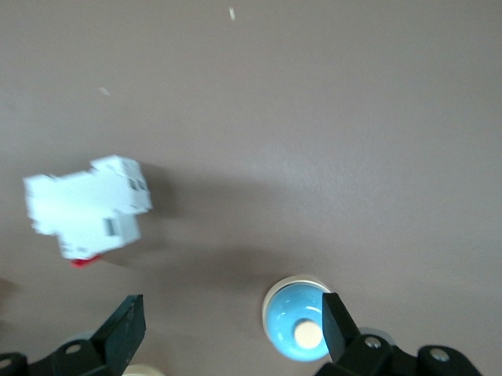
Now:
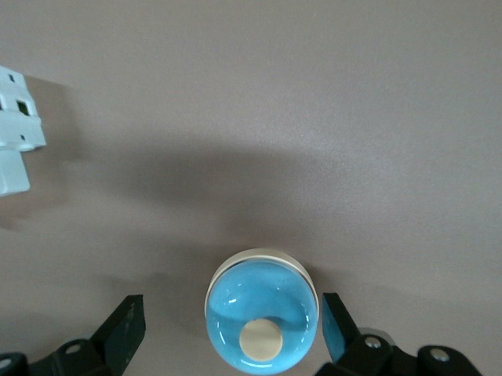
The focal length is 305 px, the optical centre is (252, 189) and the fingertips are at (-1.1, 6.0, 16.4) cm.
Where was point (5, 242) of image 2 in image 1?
[120, 276]
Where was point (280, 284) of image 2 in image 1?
[315, 299]
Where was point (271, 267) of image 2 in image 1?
[308, 288]
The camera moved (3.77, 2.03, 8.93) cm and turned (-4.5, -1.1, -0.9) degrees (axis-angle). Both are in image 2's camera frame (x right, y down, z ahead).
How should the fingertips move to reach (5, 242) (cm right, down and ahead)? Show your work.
In image 1: (120, 276)
Lens distortion: small
Without the rotation = (120, 276) rotated by (4.5, 1.1, 0.9) degrees = (128, 248)
Parallax in x = 128 − 5 = 123 px
Pixels from centre = 128 − 252 = -124 px
Depth = (focal length × move right − pixels from centre × move ahead) / parallax = (305 × 3.77 − (-124) × 8.93) / 123 = (1149.85 − (-1107.32)) / 123 = 2257.17 / 123 = 18.4 cm
Right of the camera ≈ -15.2 cm
Down from the camera ≈ 3.3 cm
From the fingertips = (right, down, depth) − fingertips = (-15.2, 3.3, 18.4) − (-1.1, 6.0, 16.4) = (-14.1, -2.7, 2.0) cm
Between the fingers? no
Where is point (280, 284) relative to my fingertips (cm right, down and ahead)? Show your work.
In image 1: (315, 299)
Lens distortion: small
Without the rotation = (315, 299) rotated by (4.5, 1.1, 0.9) degrees = (318, 274)
Parallax in x = 318 − 280 = 38 px
Pixels from centre = 318 − 252 = 66 px
Depth = (focal length × move right − pixels from centre × move ahead) / parallax = (305 × 3.77 − 66 × 8.93) / 38 = (1149.85 − 589.38) / 38 = 560.47 / 38 = 14.7 cm
Right of the camera = (x − centre x) × depth / focal length = (280 − 252) × 14.7 / 305 = 1.3 cm
Down from the camera = (y − centre y) × depth / focal length = (284 − 189) × 14.7 / 305 = 4.6 cm
From the fingertips = (right, down, depth) − fingertips = (1.3, 4.6, 14.7) − (-1.1, 6.0, 16.4) = (2.4, -1.4, -1.7) cm
Between the fingers? maybe
